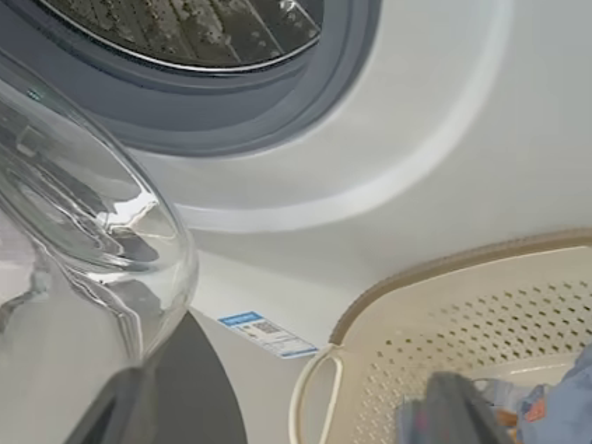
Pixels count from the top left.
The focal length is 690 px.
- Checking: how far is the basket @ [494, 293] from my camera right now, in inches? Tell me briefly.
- The z-distance from the camera to the basket @ [494, 293] is 22.3 inches.
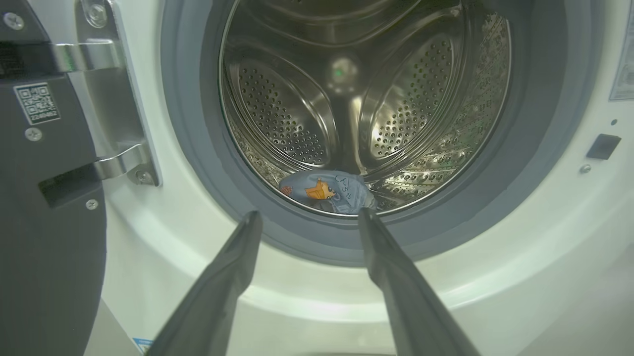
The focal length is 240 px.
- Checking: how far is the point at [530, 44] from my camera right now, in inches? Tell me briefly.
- The z-distance from the camera to the point at [530, 44] is 7.3 inches.
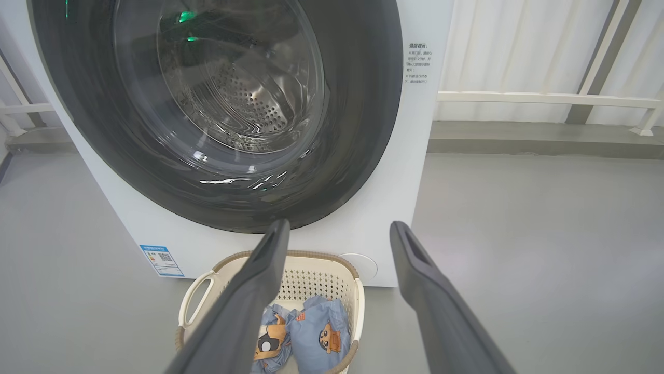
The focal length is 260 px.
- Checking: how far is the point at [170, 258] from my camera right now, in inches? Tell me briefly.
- The z-distance from the camera to the point at [170, 258] is 22.8 inches.
